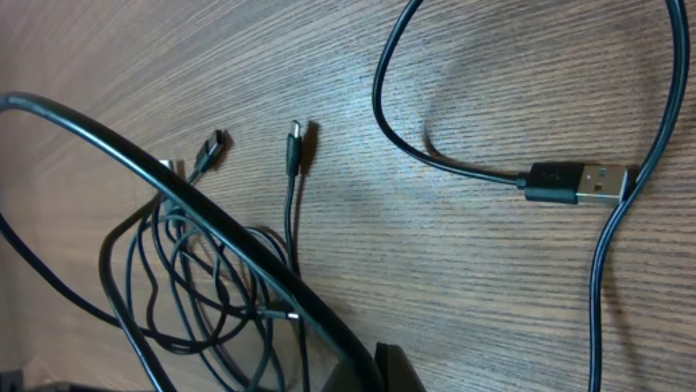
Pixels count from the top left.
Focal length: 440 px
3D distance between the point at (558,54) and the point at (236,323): 24.9 centimetres
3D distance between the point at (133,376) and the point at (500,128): 44.6 centimetres
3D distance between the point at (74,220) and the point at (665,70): 55.4 centimetres
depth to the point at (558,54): 14.0 centimetres
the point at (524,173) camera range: 15.1 centimetres
